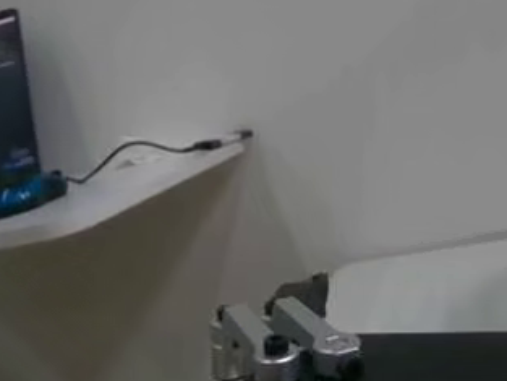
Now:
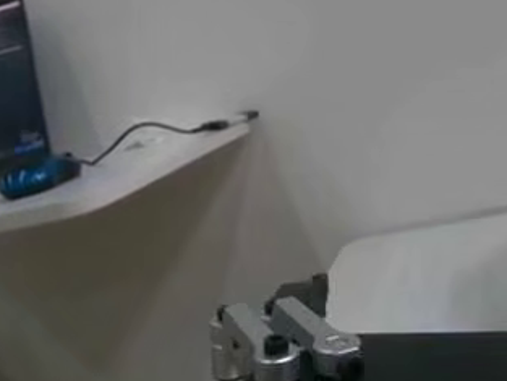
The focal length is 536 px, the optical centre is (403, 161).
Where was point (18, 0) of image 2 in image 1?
[13, 16]
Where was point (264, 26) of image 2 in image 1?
[261, 46]
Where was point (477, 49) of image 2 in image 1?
[475, 72]
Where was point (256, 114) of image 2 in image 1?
[250, 133]
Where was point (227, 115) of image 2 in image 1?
[220, 135]
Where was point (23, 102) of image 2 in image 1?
[14, 118]
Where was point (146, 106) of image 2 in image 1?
[139, 124]
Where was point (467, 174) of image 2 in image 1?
[463, 198]
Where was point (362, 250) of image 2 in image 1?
[355, 275]
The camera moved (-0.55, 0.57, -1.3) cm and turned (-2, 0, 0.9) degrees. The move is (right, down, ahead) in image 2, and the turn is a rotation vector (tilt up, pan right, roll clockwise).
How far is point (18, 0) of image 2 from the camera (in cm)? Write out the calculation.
Same point in image 1: (13, 16)
Lens distortion: too large to triangulate
Depth by eye ≈ 76.6 cm
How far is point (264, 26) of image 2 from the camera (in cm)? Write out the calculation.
Same point in image 1: (261, 46)
Lens distortion: small
With the camera's turn undone = (261, 46) rotated by (2, 0, -0.9) degrees = (258, 29)
Shift in x = 258 − 264 = -6 px, too small to triangulate
Depth by eye ≈ 75.4 cm
